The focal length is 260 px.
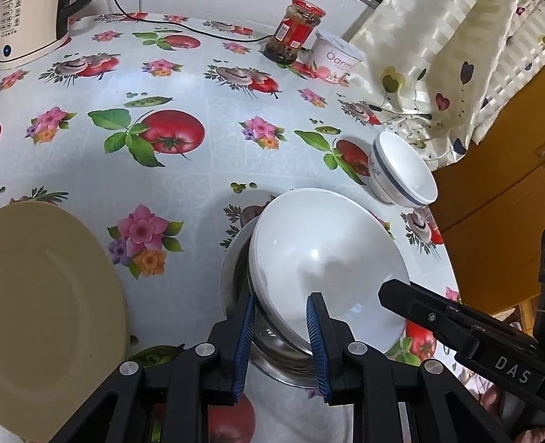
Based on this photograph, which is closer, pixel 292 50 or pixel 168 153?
pixel 168 153

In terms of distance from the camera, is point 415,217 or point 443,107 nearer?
point 415,217

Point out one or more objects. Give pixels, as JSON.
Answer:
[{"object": "wooden cabinet", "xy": [529, 157]}, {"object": "heart-patterned curtain", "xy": [466, 41]}, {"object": "electric kettle", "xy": [30, 13]}]

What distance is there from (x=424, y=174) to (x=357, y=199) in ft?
0.400

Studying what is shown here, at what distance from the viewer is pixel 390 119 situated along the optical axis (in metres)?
0.573

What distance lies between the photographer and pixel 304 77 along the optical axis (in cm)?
43.1

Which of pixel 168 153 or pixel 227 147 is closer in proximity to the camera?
pixel 168 153

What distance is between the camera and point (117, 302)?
11.7 cm

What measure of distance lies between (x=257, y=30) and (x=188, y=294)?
60.4 centimetres

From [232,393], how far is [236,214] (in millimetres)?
164

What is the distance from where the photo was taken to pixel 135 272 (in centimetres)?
15.7

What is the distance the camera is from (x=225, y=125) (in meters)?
0.266

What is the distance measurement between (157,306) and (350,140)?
13.58 inches

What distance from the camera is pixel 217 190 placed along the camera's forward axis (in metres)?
0.219

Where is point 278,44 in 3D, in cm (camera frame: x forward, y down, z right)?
(38.8, -32.9, 0.8)

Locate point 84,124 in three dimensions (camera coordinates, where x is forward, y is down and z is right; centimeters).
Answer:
(19.0, -10.0, -18.8)

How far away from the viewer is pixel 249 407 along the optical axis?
14.1 centimetres

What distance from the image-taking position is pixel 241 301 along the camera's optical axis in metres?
0.108
